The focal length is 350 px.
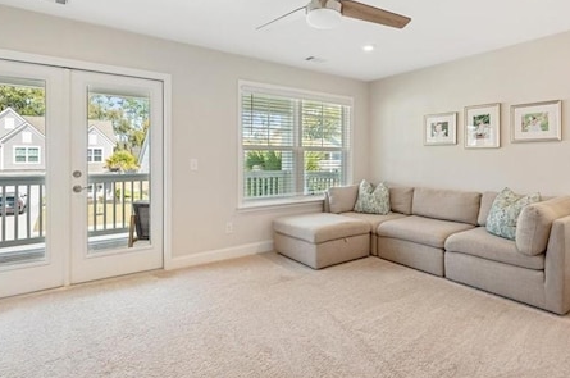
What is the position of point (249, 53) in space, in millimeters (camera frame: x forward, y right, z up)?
(3991, -407, 1599)

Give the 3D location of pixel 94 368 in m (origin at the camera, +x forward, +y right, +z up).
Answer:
(2.14, -1.06, -1.00)

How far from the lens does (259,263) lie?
397 centimetres

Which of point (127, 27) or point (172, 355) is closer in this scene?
point (172, 355)

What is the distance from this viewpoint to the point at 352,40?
3.44 m

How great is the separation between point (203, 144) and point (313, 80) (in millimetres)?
1814

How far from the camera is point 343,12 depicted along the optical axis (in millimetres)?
2100

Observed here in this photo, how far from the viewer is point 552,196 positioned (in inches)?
128

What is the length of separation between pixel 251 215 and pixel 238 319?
1.81m

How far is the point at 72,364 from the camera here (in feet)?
7.18

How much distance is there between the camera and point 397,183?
492 centimetres

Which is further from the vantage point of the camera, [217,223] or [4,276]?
[217,223]

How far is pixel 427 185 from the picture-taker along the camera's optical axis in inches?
177

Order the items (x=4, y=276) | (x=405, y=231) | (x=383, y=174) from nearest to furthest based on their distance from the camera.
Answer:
1. (x=4, y=276)
2. (x=405, y=231)
3. (x=383, y=174)

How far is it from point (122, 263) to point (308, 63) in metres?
3.11

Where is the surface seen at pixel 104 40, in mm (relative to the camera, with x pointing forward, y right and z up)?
(3309, -1685, 1411)

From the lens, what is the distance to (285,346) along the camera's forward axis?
2.27 m

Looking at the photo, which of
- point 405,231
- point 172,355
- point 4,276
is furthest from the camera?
point 405,231

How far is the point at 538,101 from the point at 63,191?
463 cm

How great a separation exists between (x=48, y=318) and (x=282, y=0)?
116 inches

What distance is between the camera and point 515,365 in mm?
1962

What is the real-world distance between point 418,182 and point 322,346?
9.99 ft
